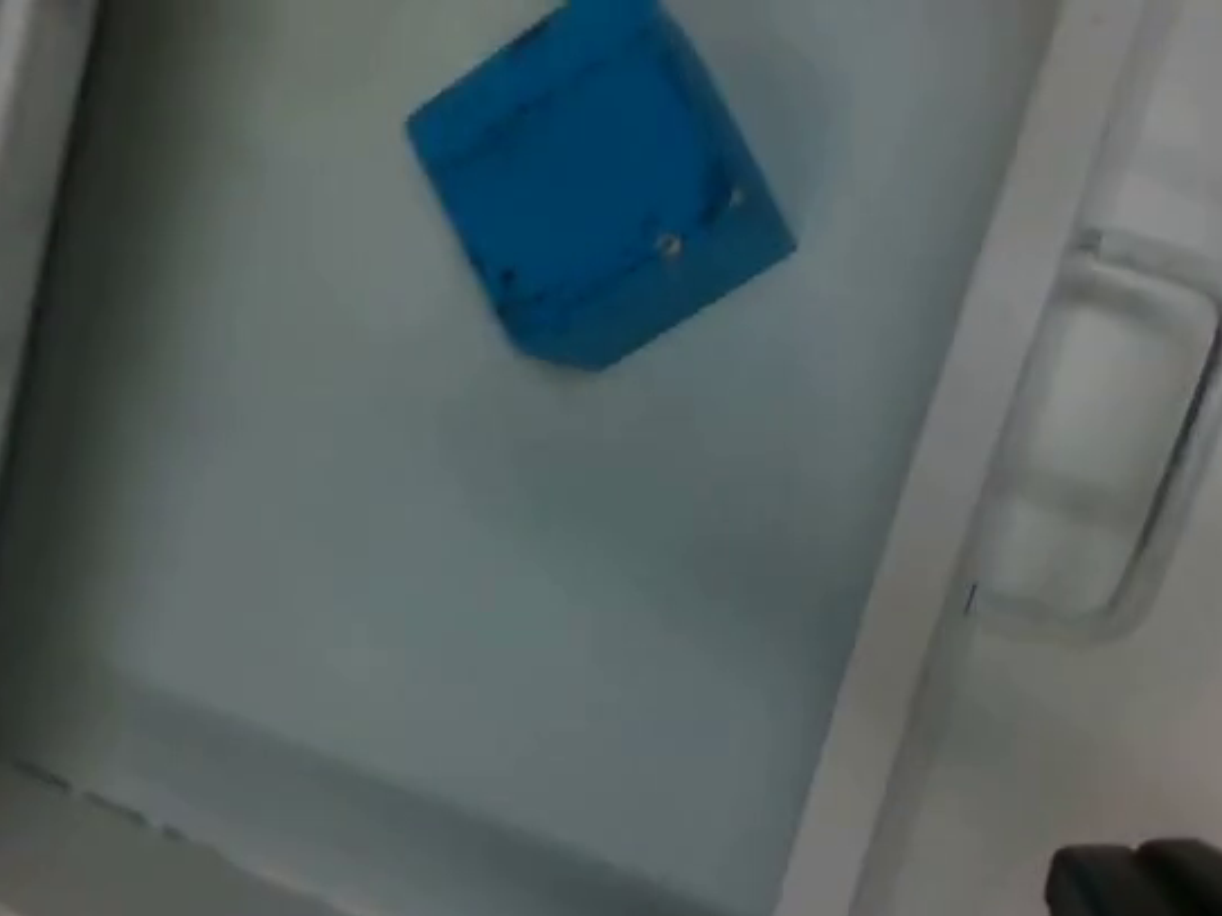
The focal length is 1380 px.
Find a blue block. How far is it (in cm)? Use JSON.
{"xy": [592, 169], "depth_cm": 24.9}
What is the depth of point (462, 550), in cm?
33.1
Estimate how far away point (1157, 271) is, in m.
0.26
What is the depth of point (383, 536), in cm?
34.1
